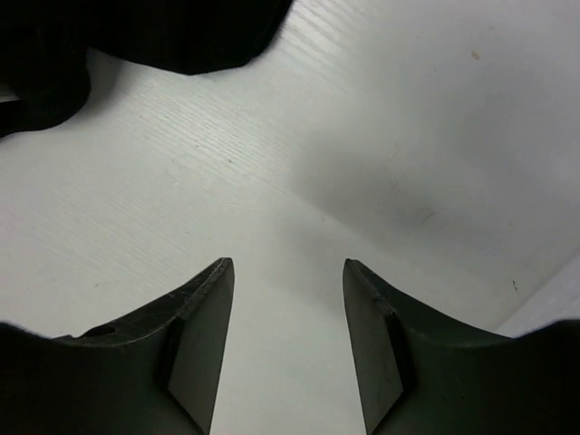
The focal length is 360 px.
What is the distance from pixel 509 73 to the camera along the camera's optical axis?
6.02 inches

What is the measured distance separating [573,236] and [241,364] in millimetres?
216

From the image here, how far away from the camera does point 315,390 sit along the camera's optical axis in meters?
0.25

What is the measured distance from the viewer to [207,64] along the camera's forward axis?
169 mm

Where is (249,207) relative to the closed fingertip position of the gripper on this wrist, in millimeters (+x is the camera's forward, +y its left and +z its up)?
(55, 21, 25)

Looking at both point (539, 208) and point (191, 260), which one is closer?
point (539, 208)

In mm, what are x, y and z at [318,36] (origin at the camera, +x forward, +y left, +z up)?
(162, -14, 82)

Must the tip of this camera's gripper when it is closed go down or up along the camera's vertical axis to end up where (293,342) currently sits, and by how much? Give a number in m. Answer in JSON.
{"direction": "down", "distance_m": 0.064}

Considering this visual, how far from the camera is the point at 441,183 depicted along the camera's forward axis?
17.8cm

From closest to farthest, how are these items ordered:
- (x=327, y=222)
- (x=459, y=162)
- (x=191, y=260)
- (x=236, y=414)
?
(x=459, y=162) < (x=327, y=222) < (x=191, y=260) < (x=236, y=414)

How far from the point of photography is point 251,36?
0.16 metres

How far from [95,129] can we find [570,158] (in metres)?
0.24

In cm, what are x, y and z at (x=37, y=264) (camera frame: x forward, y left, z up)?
(25.8, 18.2, -3.5)

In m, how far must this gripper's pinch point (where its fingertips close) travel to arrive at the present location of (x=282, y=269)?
0.07

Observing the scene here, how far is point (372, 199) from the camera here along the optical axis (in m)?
0.19

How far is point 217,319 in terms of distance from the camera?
0.12 meters

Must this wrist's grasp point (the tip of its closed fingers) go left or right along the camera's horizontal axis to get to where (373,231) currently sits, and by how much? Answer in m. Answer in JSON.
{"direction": "right", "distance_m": 0.047}

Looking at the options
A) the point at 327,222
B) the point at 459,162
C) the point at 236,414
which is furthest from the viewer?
the point at 236,414

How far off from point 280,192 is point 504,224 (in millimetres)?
116

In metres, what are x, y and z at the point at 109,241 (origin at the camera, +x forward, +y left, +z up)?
(0.235, 0.118, -0.017)

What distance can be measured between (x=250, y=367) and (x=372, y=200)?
0.15 m

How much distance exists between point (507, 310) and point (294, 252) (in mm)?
124

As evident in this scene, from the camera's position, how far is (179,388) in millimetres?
80

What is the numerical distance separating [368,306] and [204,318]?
0.152 feet

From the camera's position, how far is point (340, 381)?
24.5 centimetres

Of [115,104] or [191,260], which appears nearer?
[115,104]

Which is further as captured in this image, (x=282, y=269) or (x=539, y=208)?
(x=282, y=269)
